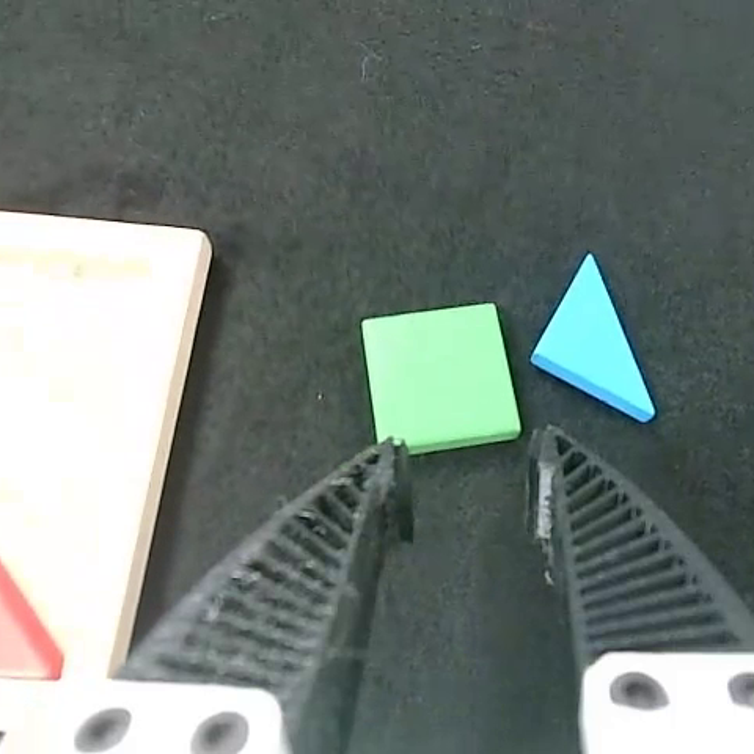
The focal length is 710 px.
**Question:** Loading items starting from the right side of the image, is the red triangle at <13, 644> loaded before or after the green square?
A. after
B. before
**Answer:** A.

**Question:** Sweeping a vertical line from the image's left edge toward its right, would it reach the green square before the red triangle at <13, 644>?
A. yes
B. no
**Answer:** B.

